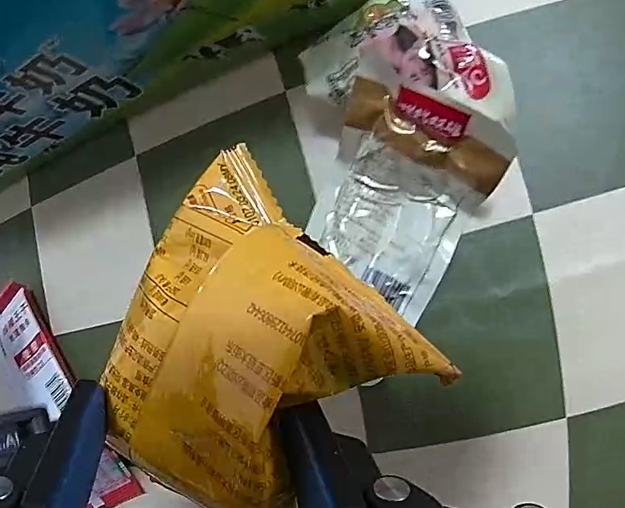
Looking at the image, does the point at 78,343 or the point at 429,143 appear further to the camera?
the point at 78,343

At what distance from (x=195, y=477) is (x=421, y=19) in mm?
177

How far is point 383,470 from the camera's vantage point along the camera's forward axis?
20.3 centimetres

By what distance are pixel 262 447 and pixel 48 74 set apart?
177 millimetres

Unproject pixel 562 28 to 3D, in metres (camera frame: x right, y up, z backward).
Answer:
(0.114, 0.094, -0.178)

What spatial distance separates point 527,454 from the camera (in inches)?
7.23

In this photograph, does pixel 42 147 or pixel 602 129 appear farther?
pixel 42 147

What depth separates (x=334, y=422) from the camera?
0.210 metres

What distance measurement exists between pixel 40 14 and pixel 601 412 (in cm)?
26.3

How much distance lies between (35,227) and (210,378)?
0.794 ft

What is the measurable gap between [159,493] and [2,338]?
149 mm

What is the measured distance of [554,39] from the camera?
18.0 cm

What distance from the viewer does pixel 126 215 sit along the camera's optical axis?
24.8cm

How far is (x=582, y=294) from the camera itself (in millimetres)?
179

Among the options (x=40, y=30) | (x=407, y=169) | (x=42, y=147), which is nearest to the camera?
(x=40, y=30)

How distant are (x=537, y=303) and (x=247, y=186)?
5.33 inches

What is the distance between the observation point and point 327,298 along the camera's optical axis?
9.0 cm

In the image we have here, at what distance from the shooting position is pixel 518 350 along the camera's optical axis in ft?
0.616

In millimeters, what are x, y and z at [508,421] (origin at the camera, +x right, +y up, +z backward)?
(85, -67, -188)

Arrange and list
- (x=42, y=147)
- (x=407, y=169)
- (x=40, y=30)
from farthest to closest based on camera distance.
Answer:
(x=42, y=147) > (x=407, y=169) > (x=40, y=30)

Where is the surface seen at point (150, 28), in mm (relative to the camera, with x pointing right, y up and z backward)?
(-60, 91, -175)

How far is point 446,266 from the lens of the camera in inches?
7.80
